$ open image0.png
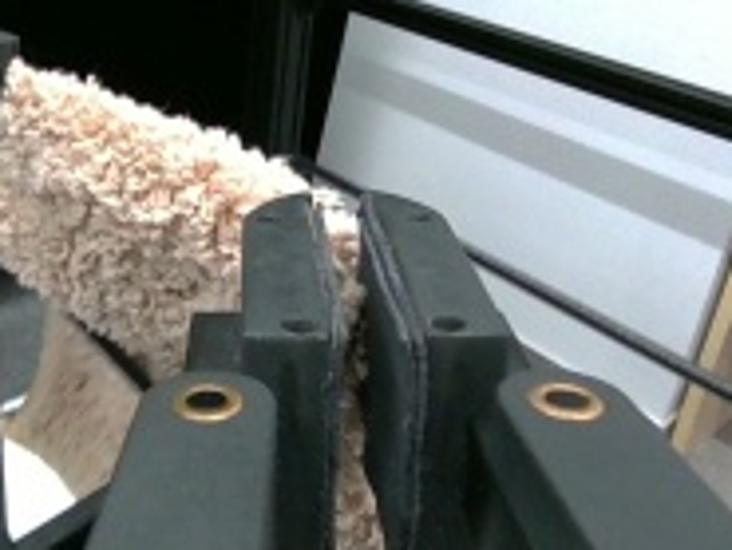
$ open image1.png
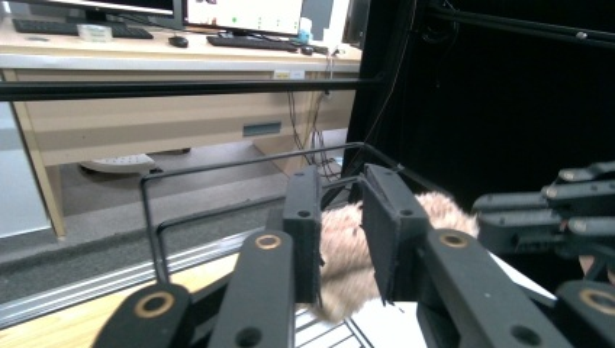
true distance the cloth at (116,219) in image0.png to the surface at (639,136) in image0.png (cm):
133.2
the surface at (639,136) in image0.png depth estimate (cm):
138.4
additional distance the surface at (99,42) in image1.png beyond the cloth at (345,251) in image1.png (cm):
95.8
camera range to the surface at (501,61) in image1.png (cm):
120.2
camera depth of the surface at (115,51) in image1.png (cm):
107.4
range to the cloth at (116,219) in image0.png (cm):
15.3
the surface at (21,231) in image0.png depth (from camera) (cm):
16.0
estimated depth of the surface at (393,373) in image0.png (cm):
8.4
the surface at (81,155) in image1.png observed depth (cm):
119.1
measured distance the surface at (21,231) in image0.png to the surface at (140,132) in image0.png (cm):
3.0
